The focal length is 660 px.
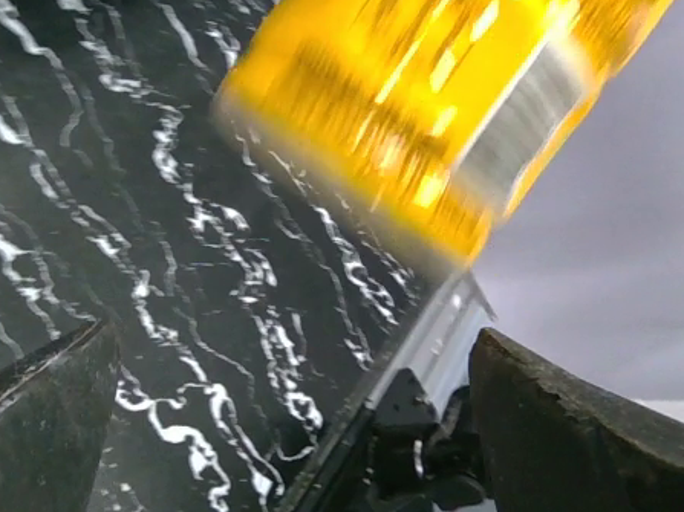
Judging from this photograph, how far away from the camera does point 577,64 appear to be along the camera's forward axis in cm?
12.1

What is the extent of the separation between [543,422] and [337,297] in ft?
1.73

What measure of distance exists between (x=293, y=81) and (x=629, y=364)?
30.96 inches

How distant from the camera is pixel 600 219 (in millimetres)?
704

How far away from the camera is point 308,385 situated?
568 mm

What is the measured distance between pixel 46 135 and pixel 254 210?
18.8cm

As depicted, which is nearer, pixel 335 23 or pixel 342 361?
pixel 335 23

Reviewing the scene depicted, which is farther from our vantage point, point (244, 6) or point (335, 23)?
point (244, 6)

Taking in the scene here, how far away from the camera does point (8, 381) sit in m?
0.10

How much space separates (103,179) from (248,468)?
0.788ft

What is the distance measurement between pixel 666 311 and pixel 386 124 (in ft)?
2.35

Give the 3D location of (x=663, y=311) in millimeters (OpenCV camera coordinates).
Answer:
(347, 60, 738)

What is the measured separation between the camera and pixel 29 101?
434mm

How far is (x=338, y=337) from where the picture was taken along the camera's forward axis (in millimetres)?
614

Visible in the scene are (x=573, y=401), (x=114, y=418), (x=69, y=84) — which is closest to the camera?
(x=573, y=401)

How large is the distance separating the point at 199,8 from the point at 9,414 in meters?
0.55

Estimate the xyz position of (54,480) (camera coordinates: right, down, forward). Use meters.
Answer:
(-0.049, 0.039, 0.110)

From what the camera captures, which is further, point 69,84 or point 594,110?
point 594,110

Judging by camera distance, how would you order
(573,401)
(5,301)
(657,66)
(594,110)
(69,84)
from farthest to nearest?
(594,110)
(657,66)
(69,84)
(5,301)
(573,401)

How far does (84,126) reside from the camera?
0.46 m

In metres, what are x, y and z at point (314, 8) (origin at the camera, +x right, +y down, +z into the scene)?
(-0.005, -0.043, 0.114)

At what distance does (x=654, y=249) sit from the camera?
2.294ft

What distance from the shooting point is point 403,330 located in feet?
2.28
